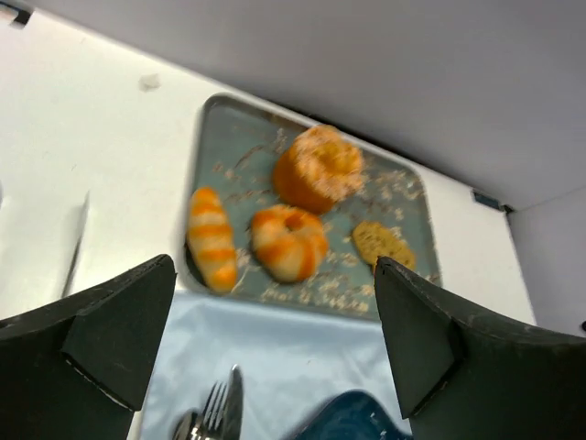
(1) In which horizontal direction in the image must the pale blue cloth located at (299, 357) be moved to line up with the gripper?
Options: left | right
Solution: left
(2) So in this frame, is the gripper off to the right or the left of the blue shell-shaped plate located at (352, 416)?
Options: left | right
Solution: left
